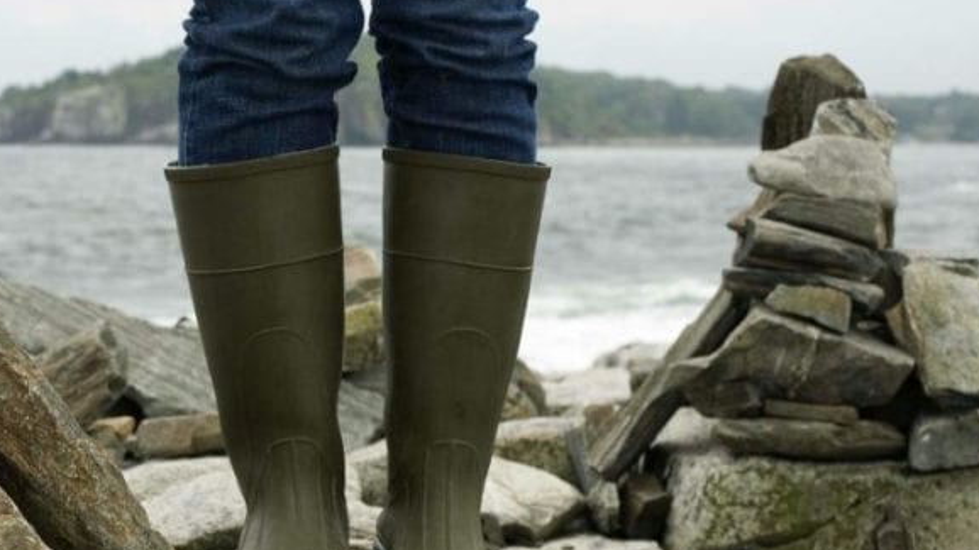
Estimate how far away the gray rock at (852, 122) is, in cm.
471.1
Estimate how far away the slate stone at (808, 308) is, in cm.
434.8
